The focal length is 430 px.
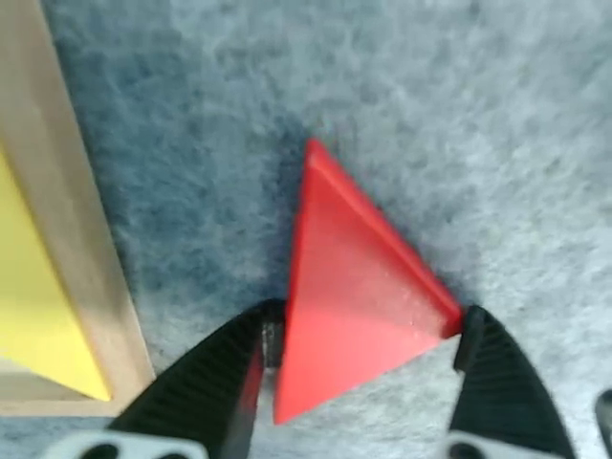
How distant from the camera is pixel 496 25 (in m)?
0.074

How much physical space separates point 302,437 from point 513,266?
97 mm

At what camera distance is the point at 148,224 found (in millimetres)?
97

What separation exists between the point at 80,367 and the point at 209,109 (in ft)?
0.254

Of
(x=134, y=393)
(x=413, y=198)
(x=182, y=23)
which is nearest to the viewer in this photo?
(x=182, y=23)

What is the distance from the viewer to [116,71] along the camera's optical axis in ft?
0.252

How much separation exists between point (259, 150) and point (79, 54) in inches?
1.37

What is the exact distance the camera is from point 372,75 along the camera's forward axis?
0.078 metres

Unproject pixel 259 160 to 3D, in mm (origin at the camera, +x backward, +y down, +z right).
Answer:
(-88, -14, -12)

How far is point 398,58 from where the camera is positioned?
76 millimetres

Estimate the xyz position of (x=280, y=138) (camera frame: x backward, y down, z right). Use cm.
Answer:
(-8.5, -1.8, -0.7)

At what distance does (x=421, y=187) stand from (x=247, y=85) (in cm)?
4.2

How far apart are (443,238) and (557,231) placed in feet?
0.088

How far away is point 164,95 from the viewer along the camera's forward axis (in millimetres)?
79

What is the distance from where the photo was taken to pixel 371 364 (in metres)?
0.114

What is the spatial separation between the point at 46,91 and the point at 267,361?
77 mm

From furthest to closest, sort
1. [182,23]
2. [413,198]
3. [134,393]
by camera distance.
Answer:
[134,393] → [413,198] → [182,23]

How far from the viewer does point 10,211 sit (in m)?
0.082

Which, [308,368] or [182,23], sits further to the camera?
[308,368]

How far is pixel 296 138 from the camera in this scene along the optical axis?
0.085 m

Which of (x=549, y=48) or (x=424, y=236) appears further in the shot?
(x=424, y=236)

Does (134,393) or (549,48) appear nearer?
(549,48)

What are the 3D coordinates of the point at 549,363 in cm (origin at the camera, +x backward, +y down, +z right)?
(-13.3, 4.1, 7.1)
